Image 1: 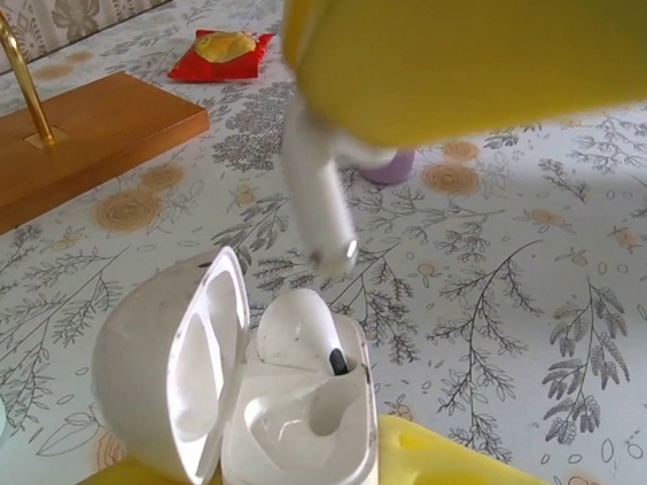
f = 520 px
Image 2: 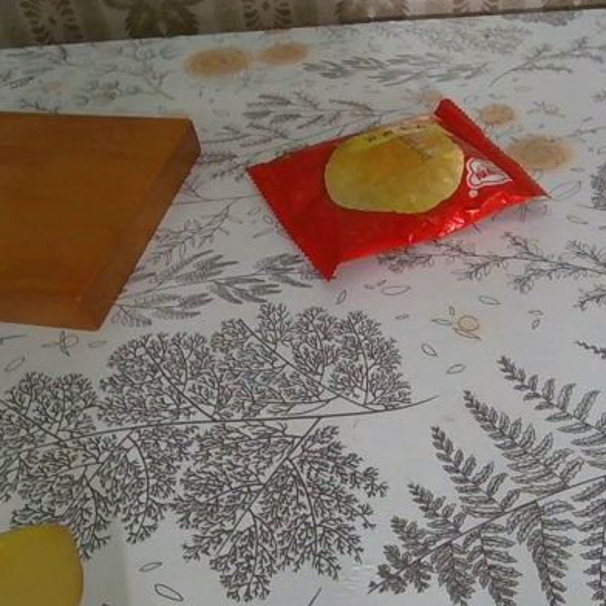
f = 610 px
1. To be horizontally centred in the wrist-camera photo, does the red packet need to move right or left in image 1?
right
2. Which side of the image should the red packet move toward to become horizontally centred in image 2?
left
